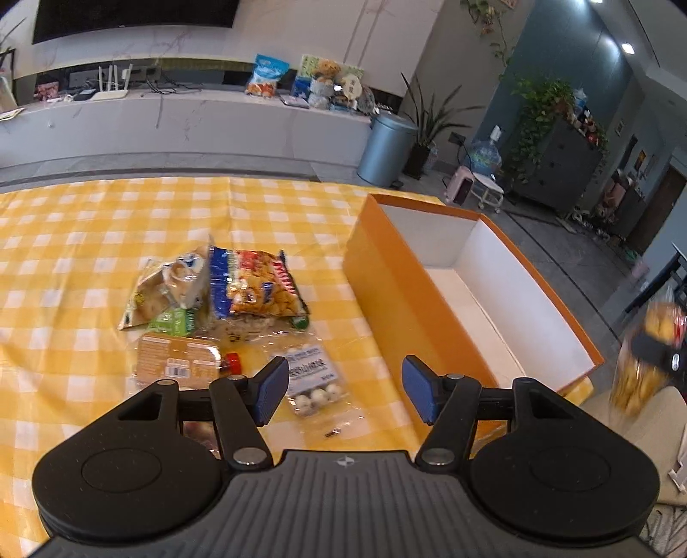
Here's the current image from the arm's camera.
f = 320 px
Let me check the distance from the spot at (320, 72) to the yellow checked cloth seen at (107, 223).
A. 7489 mm
B. 3513 mm
C. 1648 mm
=> C.
Let me check the distance from the brown packet seen at (176, 361) to the spot at (451, 231).
A. 411 mm
B. 3263 mm
C. 1636 mm
D. 820 mm
=> A.
Let me check the distance from the pale bag seen at (172, 288) to the spot at (413, 164).
A. 2034 mm
B. 324 mm
C. 598 mm
D. 1103 mm
=> A.
